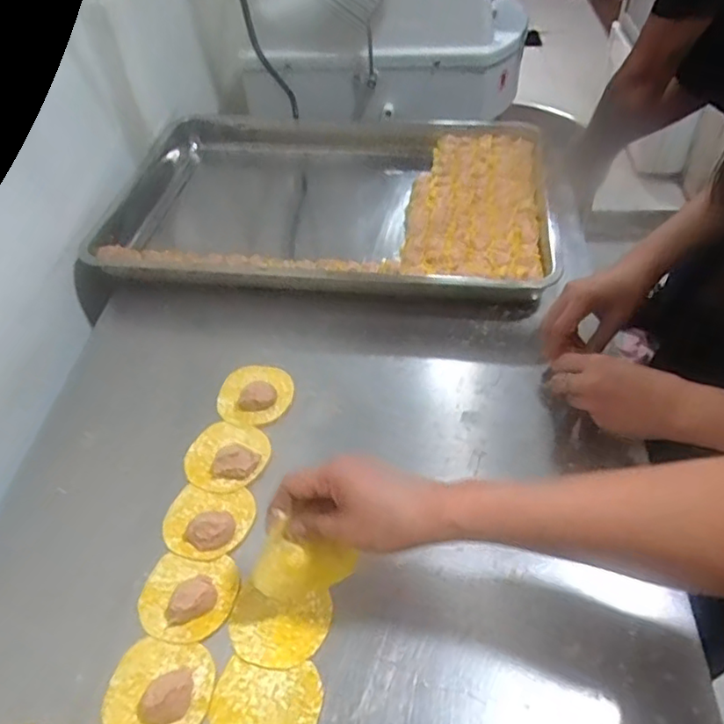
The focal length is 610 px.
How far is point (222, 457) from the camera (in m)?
0.578
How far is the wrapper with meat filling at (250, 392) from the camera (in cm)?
64.3
